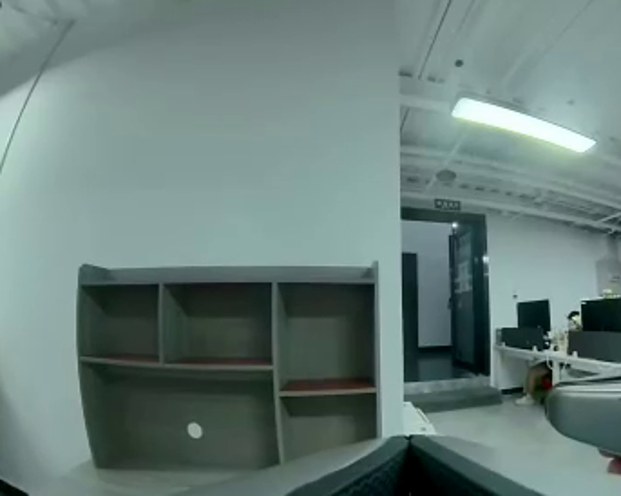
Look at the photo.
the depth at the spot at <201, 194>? 91 cm
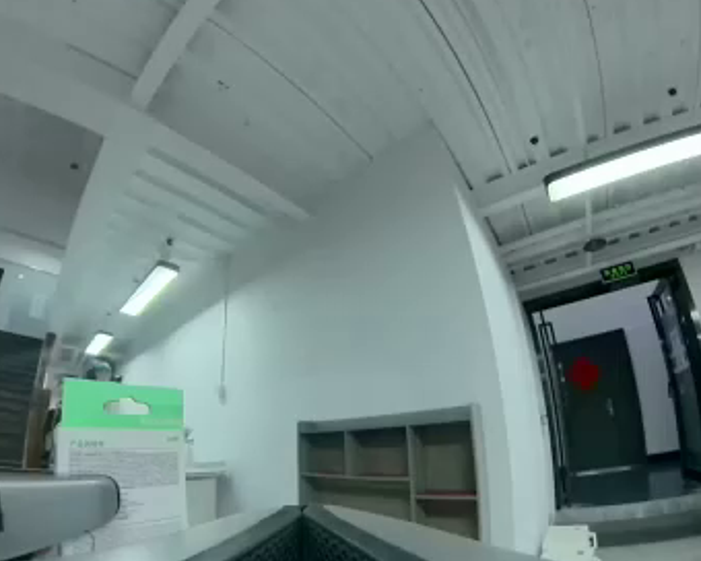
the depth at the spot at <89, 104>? 110 cm
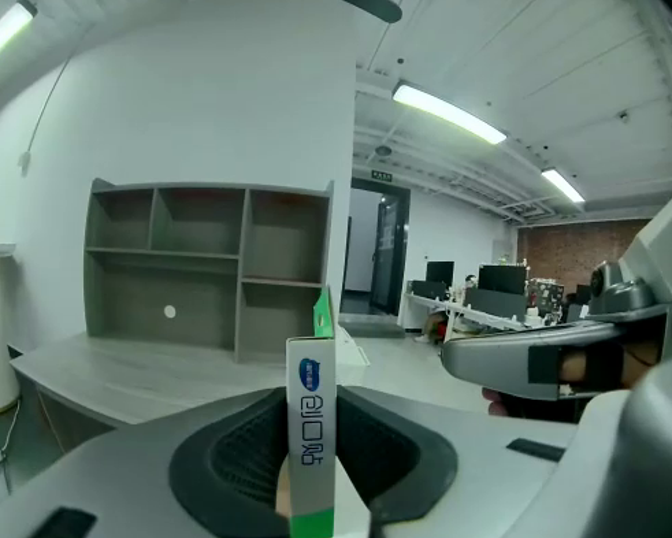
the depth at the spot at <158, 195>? 49 cm
